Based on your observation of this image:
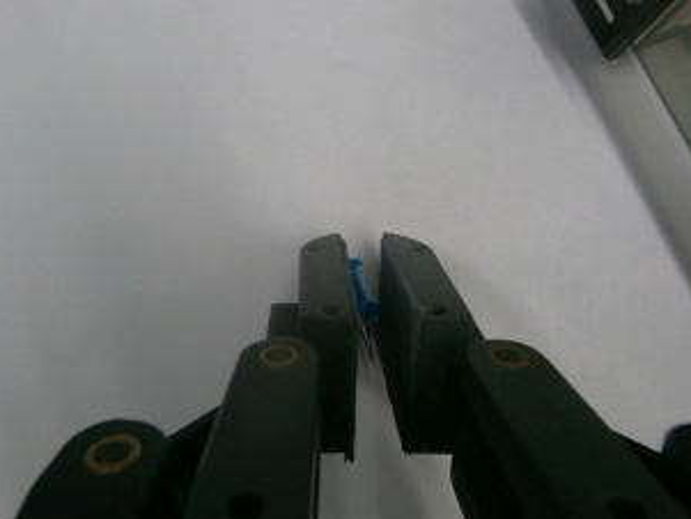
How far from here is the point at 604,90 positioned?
0.121m

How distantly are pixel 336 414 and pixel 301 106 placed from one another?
0.075 metres

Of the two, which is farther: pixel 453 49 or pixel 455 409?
pixel 453 49

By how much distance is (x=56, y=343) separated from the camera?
109mm

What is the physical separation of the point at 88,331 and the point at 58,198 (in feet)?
0.108

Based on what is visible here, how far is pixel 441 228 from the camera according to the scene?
115mm

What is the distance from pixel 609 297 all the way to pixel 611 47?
0.056m

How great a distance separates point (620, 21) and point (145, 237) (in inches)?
4.51

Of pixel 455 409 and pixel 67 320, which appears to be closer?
pixel 455 409

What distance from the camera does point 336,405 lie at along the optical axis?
0.247ft

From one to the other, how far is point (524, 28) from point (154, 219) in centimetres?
10.1

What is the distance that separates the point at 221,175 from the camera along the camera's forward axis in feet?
0.382

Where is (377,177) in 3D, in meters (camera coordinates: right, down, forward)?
(0.007, -0.019, 0.117)

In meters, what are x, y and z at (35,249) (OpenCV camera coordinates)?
(-0.073, -0.002, 0.112)

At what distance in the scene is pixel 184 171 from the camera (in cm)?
11.6

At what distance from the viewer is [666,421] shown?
10.8 centimetres

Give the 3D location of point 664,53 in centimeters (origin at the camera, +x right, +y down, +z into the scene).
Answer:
(6.9, -4.5, 11.2)

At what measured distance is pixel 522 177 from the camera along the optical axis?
0.117 m

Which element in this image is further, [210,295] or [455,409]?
[210,295]

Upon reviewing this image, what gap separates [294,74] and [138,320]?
69 millimetres

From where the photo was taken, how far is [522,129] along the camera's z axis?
0.392ft
